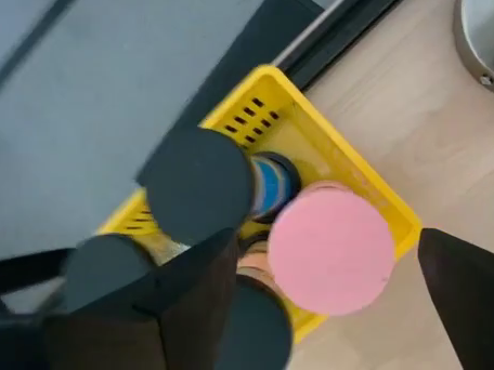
[request] In the image, to point at the pink disc located at (330, 249), up or down for the end effector?
A) up B) down
[reply] B
[request] If the end effector should aim straight at the tray located at (261, 110), what in-plane move is needed?
A) 3.0 centimeters to the right, 2.4 centimeters up B) 3.0 centimeters to the left, 2.4 centimeters down C) 3.0 centimeters to the right, 2.4 centimeters down D) 3.0 centimeters to the left, 2.4 centimeters up
[reply] D
[request] Could you work out how far sideways the hand has to go to line up with the pink disc located at (330, 249) in cm?
[reply] 0.5 centimeters to the right
[request] In gripper-forward terms, how far away is the tray located at (261, 110) from the tips?
A) 10.5 centimeters B) 4.8 centimeters C) 2.2 centimeters
[reply] A
